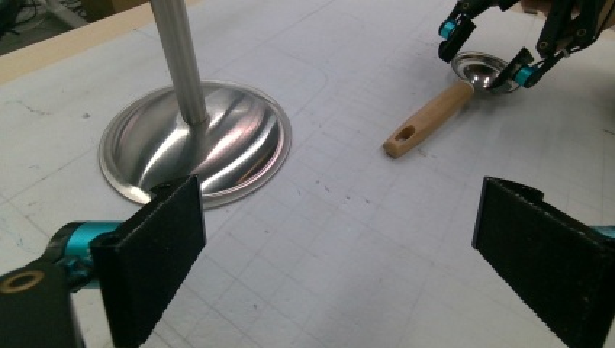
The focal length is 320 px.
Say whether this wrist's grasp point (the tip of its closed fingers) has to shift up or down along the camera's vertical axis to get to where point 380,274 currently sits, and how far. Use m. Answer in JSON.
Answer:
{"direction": "down", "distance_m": 0.054}

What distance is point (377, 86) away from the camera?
32.1 centimetres

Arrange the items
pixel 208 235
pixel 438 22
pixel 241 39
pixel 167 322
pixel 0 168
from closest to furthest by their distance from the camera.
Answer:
pixel 167 322 < pixel 208 235 < pixel 0 168 < pixel 241 39 < pixel 438 22

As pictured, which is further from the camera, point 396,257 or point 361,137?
point 361,137

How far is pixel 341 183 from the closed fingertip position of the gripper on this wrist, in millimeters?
124

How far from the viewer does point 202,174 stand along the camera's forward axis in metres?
0.227

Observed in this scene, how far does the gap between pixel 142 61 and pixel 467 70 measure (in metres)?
0.340

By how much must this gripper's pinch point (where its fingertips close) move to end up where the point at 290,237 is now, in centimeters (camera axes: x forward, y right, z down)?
(9.2, -2.1, 3.3)

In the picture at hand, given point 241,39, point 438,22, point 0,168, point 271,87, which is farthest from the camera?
point 438,22

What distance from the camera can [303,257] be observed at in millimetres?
196

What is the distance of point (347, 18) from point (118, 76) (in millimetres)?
286

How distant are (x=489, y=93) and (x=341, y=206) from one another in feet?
0.733

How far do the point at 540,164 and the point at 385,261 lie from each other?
176 millimetres

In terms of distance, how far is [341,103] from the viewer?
11.73 inches

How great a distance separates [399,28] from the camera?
1.342 ft

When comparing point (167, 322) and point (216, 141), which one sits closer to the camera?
point (167, 322)

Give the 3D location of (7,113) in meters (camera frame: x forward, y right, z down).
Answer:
(0.258, -0.247, -0.050)

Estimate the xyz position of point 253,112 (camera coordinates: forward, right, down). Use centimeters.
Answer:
(27.3, -4.7, -5.4)

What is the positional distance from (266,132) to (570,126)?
11.55 inches

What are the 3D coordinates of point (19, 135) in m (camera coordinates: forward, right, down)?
(0.244, -0.225, -0.030)

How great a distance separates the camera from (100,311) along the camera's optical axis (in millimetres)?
167

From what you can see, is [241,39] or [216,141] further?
[241,39]

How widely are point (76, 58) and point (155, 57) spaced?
7.6 centimetres

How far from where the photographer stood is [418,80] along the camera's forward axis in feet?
1.097

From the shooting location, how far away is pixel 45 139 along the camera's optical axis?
243 mm

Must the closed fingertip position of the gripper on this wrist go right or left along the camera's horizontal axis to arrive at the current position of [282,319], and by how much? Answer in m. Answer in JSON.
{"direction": "left", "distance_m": 0.024}

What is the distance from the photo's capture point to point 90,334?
0.160 meters
